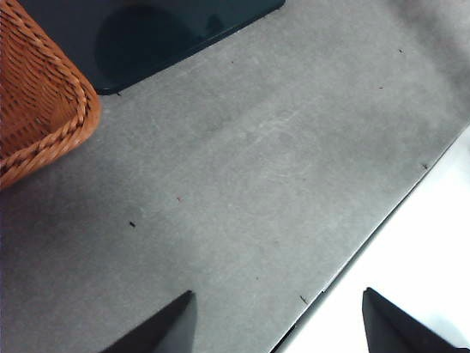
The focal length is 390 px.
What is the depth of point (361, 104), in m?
0.447
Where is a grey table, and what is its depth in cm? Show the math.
Location: (257, 172)
Edges: (142, 81), (346, 262)
Apparent size = √((346 - 142)² + (262 - 81)²) = 273 px
Physical size ≈ 25.5 cm
Distance from the camera = focal length · physical size / apparent size = 390 · 25.5 / 273 = 36.4 cm
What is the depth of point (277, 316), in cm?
33.2
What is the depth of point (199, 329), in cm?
30.8
